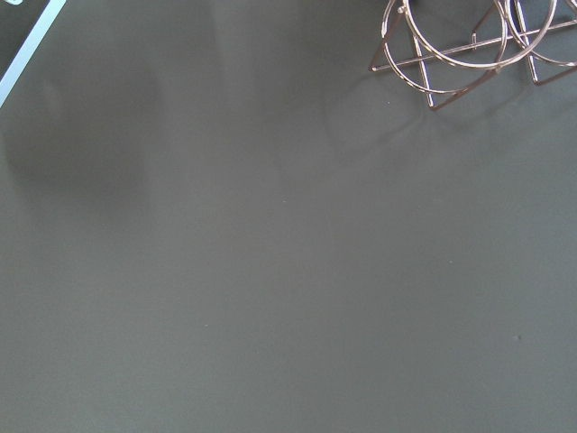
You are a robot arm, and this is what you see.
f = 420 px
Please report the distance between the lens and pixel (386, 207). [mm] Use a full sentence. Measured from the camera, pixel (386, 207) is 358 mm away.
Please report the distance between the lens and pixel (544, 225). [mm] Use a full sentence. Measured from the camera, pixel (544, 225) is 357 mm away.
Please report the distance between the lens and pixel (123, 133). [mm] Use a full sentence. Measured from the camera, pixel (123, 133) is 359 mm away.
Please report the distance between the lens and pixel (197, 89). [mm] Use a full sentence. Measured from the camera, pixel (197, 89) is 356 mm away.
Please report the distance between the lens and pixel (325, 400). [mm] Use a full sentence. Measured from the camera, pixel (325, 400) is 366 mm away.
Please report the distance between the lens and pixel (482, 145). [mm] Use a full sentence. Measured from the camera, pixel (482, 145) is 356 mm away.
